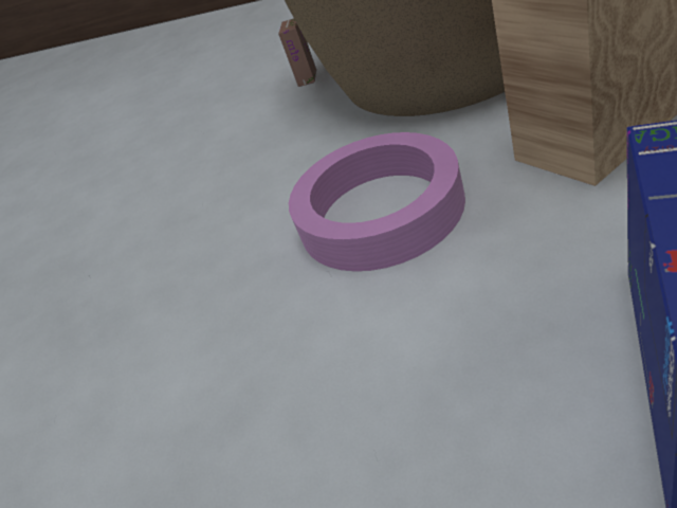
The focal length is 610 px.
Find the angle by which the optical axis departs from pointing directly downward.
52°
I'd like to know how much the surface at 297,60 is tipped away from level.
90°
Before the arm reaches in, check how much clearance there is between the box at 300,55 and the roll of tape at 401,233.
172 mm
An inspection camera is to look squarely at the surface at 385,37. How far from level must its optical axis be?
10°
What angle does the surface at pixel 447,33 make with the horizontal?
80°
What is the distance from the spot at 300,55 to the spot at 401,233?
276 mm
